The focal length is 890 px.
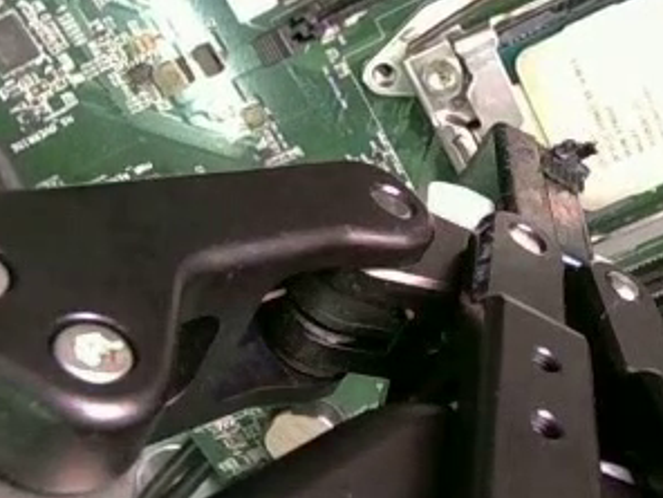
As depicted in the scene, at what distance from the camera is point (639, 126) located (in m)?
0.194

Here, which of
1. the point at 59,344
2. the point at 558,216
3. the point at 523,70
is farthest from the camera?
the point at 523,70

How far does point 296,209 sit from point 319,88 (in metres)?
0.109

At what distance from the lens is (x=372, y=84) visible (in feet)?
0.671

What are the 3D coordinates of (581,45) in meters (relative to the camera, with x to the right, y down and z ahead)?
(0.054, -0.044, 0.187)

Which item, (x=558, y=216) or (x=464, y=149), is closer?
(x=558, y=216)

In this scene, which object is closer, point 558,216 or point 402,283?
point 402,283

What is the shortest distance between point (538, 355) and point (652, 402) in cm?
1.5

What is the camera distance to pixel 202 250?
91 millimetres

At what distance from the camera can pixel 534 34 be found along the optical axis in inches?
7.54

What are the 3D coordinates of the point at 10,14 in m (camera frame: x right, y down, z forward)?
(-0.072, -0.053, 0.210)

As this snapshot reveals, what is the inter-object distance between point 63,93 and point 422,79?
0.277 ft

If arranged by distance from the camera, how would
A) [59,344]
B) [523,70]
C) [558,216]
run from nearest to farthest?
1. [59,344]
2. [558,216]
3. [523,70]

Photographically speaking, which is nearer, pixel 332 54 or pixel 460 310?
pixel 460 310

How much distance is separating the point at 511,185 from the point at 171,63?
9.9 centimetres

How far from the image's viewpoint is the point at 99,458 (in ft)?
0.238

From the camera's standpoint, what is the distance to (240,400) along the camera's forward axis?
117 mm

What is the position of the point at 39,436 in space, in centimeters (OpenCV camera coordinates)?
(-2.2, 1.4, 7.1)

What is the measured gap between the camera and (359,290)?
0.111 meters

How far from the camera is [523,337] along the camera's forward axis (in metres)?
0.094

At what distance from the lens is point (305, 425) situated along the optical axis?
24.0cm

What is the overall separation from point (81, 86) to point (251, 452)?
10.9 centimetres

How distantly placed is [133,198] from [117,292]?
0.015 m
